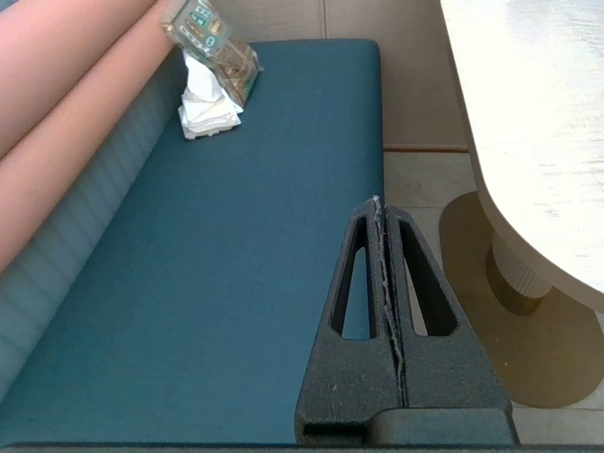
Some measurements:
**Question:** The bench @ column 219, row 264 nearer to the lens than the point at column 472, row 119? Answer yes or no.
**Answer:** No

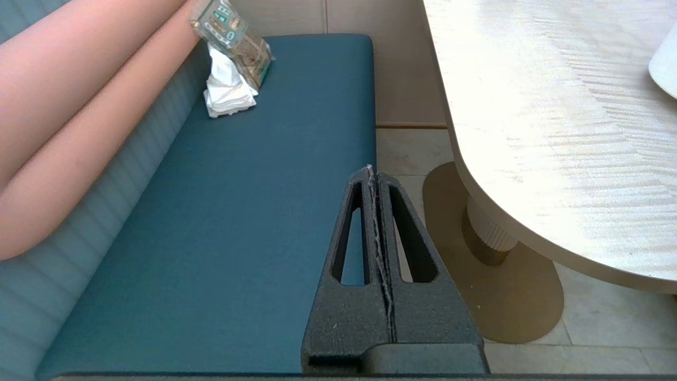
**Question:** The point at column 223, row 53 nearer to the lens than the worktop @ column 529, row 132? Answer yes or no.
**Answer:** No

